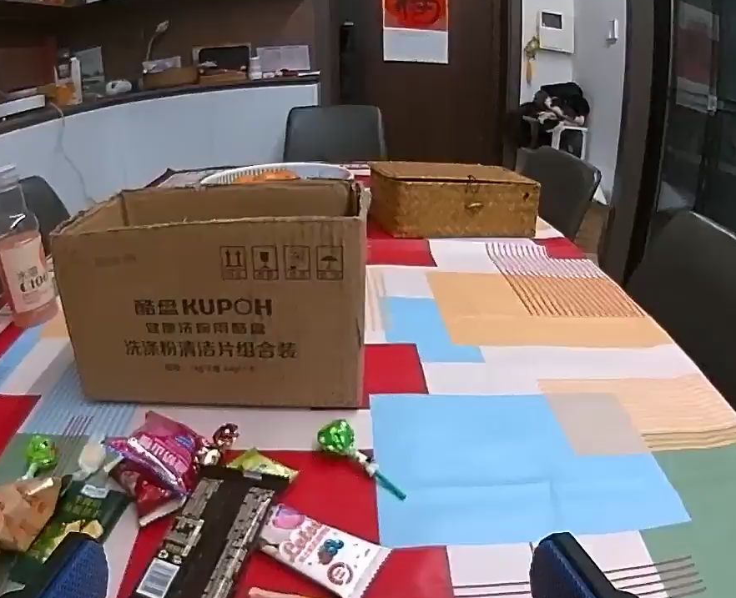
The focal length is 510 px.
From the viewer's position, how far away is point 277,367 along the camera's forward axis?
367mm

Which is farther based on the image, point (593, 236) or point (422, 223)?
point (593, 236)

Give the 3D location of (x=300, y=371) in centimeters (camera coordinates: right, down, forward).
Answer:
(-4.9, 5.2, 36.9)

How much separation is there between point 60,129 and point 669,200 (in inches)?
89.15

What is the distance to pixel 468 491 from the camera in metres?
0.313

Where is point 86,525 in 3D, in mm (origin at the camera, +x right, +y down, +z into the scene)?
(-169, 132, 253)

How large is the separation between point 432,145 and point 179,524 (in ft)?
8.572

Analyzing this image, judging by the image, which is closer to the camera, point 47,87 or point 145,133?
point 47,87

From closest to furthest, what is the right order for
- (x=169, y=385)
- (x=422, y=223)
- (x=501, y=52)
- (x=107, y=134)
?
1. (x=169, y=385)
2. (x=422, y=223)
3. (x=107, y=134)
4. (x=501, y=52)

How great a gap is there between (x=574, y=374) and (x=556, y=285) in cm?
21.0

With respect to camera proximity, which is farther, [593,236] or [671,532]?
[593,236]

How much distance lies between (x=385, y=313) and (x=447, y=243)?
254mm

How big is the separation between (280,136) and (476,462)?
6.578ft

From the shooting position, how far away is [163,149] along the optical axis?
209.2 cm

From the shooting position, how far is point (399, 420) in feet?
1.243

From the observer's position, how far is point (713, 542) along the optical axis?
263 mm

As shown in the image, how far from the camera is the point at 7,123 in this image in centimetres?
121.4

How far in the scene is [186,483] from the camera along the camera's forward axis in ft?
0.930

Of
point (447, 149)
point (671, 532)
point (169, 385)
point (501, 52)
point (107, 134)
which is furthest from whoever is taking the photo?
point (447, 149)

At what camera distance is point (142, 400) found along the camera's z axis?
38.0 centimetres

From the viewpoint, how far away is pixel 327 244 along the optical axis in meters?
0.329

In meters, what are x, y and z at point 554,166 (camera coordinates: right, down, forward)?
(0.404, -0.297, 1.044)

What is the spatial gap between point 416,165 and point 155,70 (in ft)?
6.098
